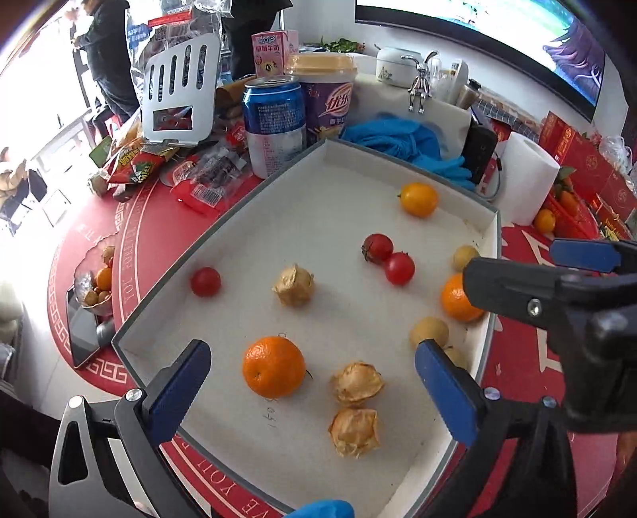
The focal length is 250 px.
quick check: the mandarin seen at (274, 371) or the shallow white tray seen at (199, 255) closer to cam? the mandarin
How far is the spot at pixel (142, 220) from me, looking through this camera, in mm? Looks like 235 mm.
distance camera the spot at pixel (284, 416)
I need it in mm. 130 mm, roughly.
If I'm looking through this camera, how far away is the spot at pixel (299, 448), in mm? I'd estimate 118 mm.
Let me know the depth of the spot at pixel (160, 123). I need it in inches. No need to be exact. It's about 9 in away.
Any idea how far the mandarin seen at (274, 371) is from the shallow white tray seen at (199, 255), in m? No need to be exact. They're about 0.10 m apart.
